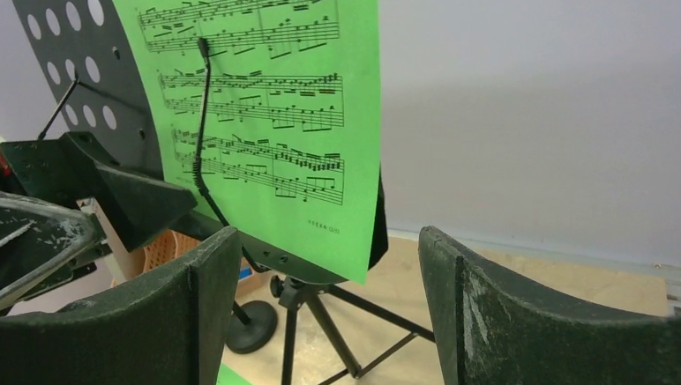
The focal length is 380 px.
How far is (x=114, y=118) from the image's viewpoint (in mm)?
336

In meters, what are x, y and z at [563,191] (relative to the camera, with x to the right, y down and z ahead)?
(0.359, -0.002, 0.619)

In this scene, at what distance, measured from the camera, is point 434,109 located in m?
0.64

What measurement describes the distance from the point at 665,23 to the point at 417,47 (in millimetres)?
293

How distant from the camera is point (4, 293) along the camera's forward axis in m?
0.18

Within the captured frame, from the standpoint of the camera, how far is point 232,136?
0.790 feet

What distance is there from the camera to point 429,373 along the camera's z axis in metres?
0.59

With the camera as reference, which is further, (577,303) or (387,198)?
(387,198)

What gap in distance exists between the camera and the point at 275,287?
0.46m

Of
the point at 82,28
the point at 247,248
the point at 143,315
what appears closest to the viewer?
the point at 143,315

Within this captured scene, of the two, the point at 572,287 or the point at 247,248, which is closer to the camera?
the point at 247,248

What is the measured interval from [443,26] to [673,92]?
11.60 inches

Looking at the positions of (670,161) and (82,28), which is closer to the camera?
(82,28)

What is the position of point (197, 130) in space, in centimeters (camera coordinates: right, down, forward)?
(-10.0, -4.3, 26.5)

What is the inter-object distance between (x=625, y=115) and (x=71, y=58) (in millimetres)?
645

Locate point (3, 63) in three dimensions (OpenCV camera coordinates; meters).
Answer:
(-0.696, -0.266, 0.772)

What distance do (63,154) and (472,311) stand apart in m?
0.30

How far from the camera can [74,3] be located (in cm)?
29.7

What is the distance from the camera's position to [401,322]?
503 mm

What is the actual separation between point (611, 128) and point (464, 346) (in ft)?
1.84

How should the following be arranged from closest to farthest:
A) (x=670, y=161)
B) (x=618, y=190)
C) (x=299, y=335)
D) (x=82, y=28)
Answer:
1. (x=82, y=28)
2. (x=670, y=161)
3. (x=618, y=190)
4. (x=299, y=335)

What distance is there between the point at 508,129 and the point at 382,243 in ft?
1.59

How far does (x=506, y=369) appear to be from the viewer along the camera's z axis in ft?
0.25
